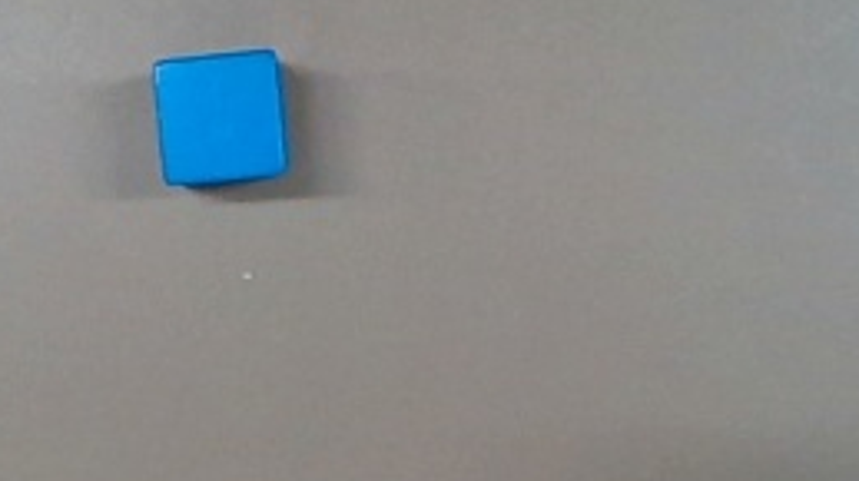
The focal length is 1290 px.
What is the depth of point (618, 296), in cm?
55.9
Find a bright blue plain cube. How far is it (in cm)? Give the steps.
Position in the image: (220, 97)
Endpoints: (215, 53), (227, 185)
Span in pixels = sqrt((227 - 215)^2 + (185 - 53)^2) = 133 px
Actual span: about 5.2 cm
Depth = focal length * actual span / span in pixels = 1290 * 5.2 / 133 = 50.4 cm
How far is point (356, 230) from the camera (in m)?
0.560
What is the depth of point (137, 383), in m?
0.569
